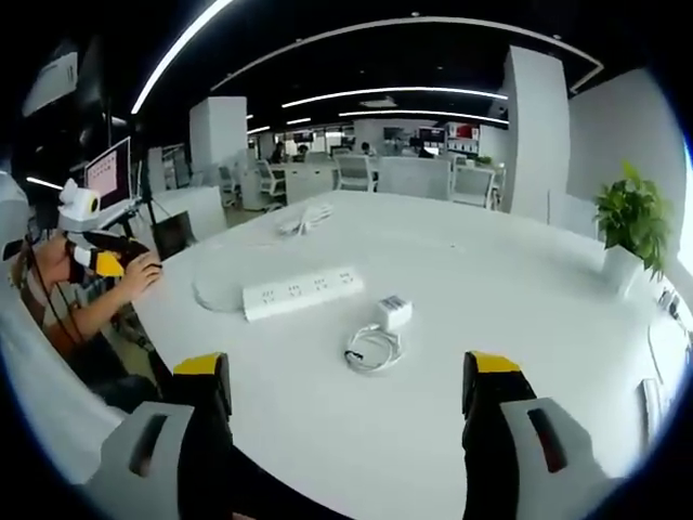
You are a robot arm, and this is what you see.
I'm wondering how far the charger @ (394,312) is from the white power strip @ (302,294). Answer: 14.8 cm
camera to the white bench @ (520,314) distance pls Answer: 30.6 cm
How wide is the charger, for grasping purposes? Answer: 5.5 cm
